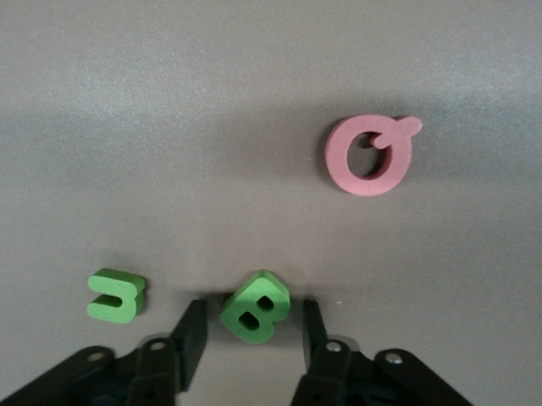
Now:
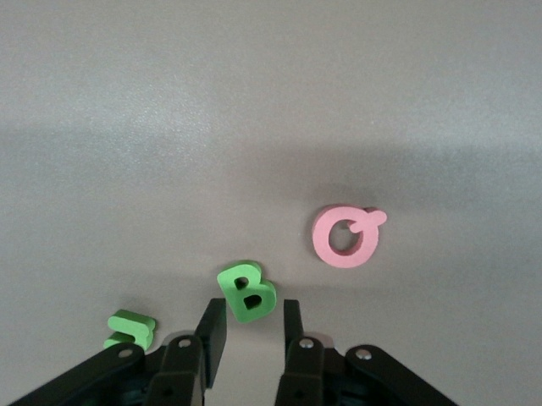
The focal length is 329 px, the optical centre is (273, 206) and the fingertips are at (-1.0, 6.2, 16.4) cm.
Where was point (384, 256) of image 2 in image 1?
[418, 179]
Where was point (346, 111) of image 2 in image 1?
out of view
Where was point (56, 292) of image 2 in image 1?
[26, 252]
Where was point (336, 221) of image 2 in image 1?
[356, 134]
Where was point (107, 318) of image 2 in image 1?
[87, 278]
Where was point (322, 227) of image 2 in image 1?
[338, 143]
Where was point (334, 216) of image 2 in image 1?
[353, 128]
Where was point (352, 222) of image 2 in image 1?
[377, 135]
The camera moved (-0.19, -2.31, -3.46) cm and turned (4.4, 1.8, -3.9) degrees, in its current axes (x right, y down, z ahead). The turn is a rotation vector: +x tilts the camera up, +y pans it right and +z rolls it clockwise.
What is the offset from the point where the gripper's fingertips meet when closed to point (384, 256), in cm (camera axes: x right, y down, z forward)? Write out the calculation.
Same point in image 1: (418, 179)
Lens distortion: small
Corrected for the turn = (418, 179) rotated by (-4.4, -1.8, 3.9) degrees = (406, 214)
Disparity in y = 214 - 256 = -42 px
Pixels from centre = 214 - 206 = 8 px
Depth = (focal length * move down - pixels from centre * move ahead) / disparity = (329 * (-2.31) - 8 * (-3.46)) / (-42) = (-759.99 - (-27.68)) / (-42) = -732.31 / (-42) = 17.4 cm
Right of the camera = (x - centre x) * depth / focal length = (384 - 273) * 17.4 / 329 = 5.9 cm
Down from the camera = (y - centre y) * depth / focal length = (256 - 206) * 17.4 / 329 = 2.6 cm
Offset = (right, down, depth) - fingertips = (5.9, 2.6, 17.4) - (-1.0, 6.2, 16.4) = (6.9, -3.6, 1.0) cm
Would closing now pinch that exact spot? no
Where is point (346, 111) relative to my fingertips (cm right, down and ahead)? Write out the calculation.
Same point in image 1: out of view, so can't triangulate
Depth by eye ~ 16.2 cm
Right of the camera = (x - centre x) * depth / focal length = (346 - 273) * 16.2 / 329 = 3.6 cm
Down from the camera = (y - centre y) * depth / focal length = (111 - 206) * 16.2 / 329 = -4.7 cm
Offset = (right, down, depth) - fingertips = (3.6, -4.7, 16.2) - (-1.0, 6.2, 16.4) = (4.6, -10.9, -0.2) cm
Would closing now pinch that exact spot? no
